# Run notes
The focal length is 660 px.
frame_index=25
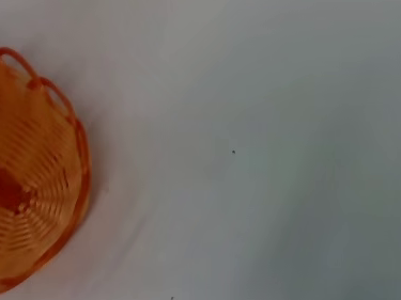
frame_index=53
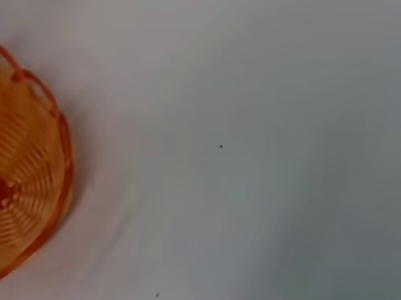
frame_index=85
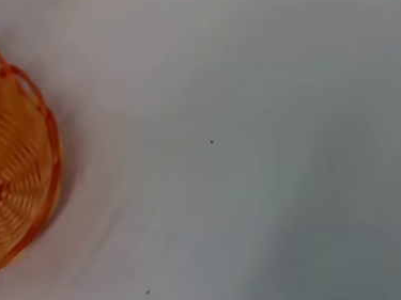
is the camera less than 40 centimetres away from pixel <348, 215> yep
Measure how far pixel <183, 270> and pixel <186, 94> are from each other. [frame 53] 9.1 centimetres
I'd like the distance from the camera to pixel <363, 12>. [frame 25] 34.8 centimetres
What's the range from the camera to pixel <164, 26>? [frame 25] 36.4 centimetres
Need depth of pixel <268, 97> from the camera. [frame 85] 33.5 centimetres
